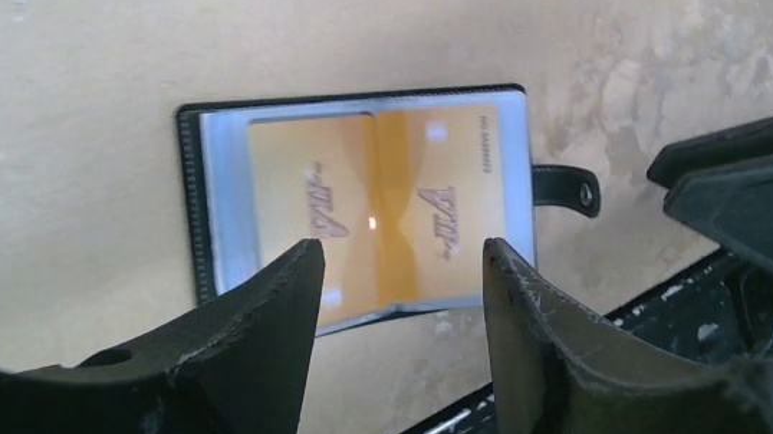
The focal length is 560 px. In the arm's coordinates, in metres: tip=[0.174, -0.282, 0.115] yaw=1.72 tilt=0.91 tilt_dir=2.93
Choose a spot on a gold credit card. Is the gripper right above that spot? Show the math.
Gold credit card: pixel (398, 188)
Where the gripper would land: (313, 214)
Offset right in the picture ~ 0.036 m
Offset up in the picture ~ 0.010 m
Picture right, in the arm's axes = (cos(yaw), sin(yaw)) = (cos(1.72), sin(1.72)) = (-0.149, 0.989)
Picture up, in the arm's axes = (-sin(yaw), cos(yaw)) = (-0.989, -0.149)
Move = offset right * picture right + offset up * picture up = 0.036 * (-0.149, 0.989) + 0.010 * (-0.989, -0.149) = (-0.015, 0.034) m
New position = tip + move = (0.174, -0.282) + (-0.015, 0.034) = (0.159, -0.248) m
Length of the move = sqrt((-0.015)**2 + 0.034**2) = 0.037 m
Lined up (within 0.02 m)? 0.037 >= 0.02, so no
